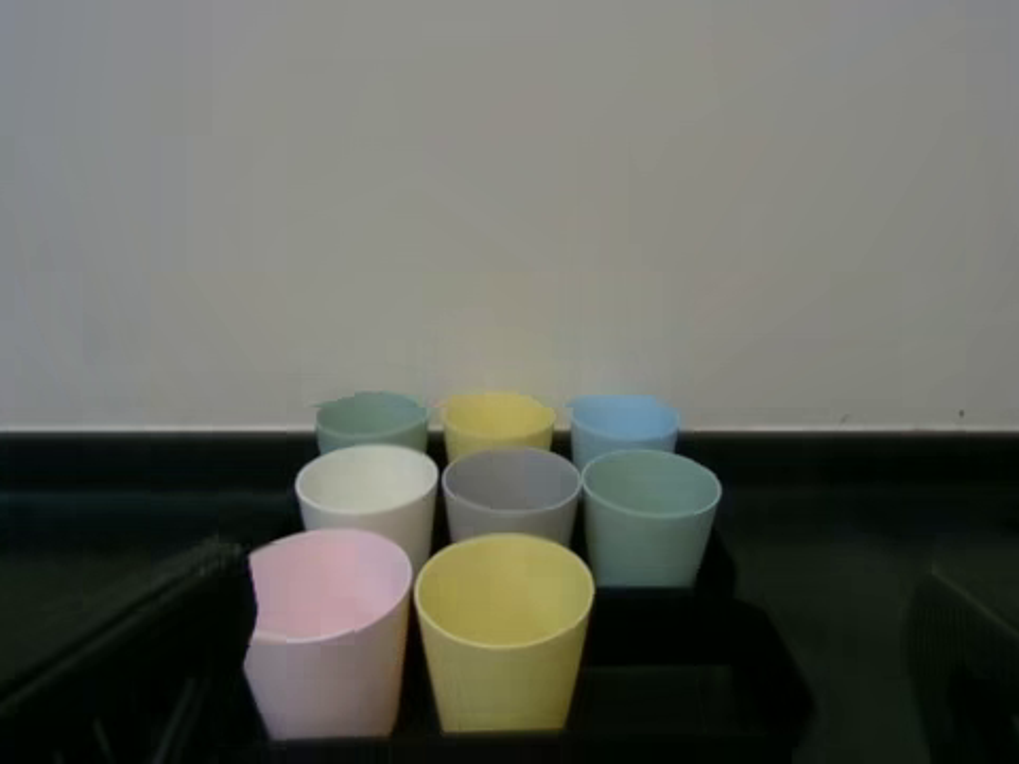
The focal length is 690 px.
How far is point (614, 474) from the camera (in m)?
0.406
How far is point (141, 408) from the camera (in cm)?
50.3
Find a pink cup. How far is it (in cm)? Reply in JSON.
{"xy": [330, 574], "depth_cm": 31.9}
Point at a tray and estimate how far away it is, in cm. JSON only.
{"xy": [693, 690], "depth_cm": 35.1}
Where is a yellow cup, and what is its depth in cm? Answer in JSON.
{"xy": [504, 584], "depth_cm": 32.0}
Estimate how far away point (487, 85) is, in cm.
44.8
